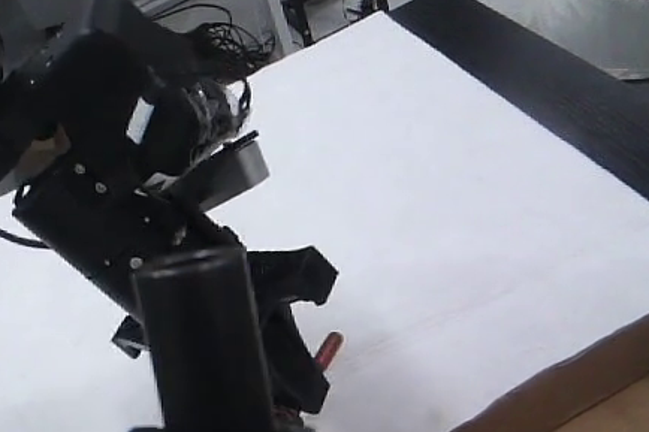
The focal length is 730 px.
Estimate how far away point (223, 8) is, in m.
2.70
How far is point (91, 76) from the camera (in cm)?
29.9
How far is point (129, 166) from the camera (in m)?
0.32
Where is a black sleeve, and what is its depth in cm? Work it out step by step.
Pixel: (201, 356)
Opposite edges: (155, 375), (264, 354)
Apparent size = sqrt((264 - 155)**2 + (375 - 354)**2) = 111 px
Real size ~ 1.7 cm
Distance = focal length * real size / apparent size = 730 * 1.7 / 111 = 11.2 cm
